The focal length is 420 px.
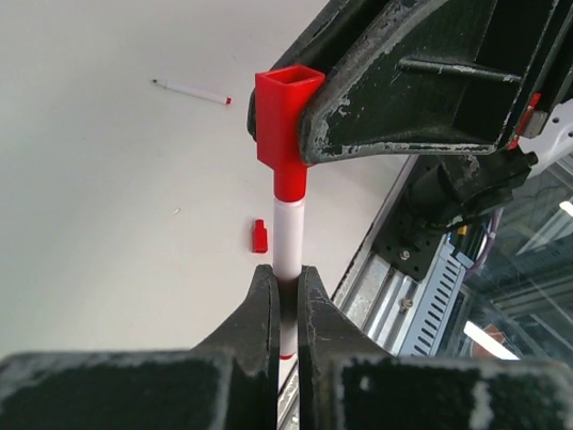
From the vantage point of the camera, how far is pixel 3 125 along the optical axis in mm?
385

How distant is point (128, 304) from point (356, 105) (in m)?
0.319

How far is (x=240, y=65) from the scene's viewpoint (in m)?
0.512

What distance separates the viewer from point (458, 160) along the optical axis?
1.341ft

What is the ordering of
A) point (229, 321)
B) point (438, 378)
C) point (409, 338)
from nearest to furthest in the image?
1. point (438, 378)
2. point (229, 321)
3. point (409, 338)

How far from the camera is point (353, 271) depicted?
45.0 cm

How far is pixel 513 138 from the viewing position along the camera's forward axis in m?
0.136

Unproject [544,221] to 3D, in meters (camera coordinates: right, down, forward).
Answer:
(0.380, 0.010, 0.600)

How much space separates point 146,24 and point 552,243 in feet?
2.010

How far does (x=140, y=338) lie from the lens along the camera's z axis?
13.85 inches

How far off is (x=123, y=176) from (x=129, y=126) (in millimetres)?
58

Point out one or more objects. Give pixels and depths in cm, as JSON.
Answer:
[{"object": "pen", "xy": [290, 234], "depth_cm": 11.9}]

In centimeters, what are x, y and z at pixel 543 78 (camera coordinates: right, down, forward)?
(8.3, -4.4, 13.2)

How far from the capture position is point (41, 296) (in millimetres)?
339

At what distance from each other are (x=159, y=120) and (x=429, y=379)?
0.449 metres

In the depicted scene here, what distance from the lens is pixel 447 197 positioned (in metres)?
0.441

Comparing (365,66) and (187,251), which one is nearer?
(365,66)

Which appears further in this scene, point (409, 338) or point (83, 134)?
point (409, 338)
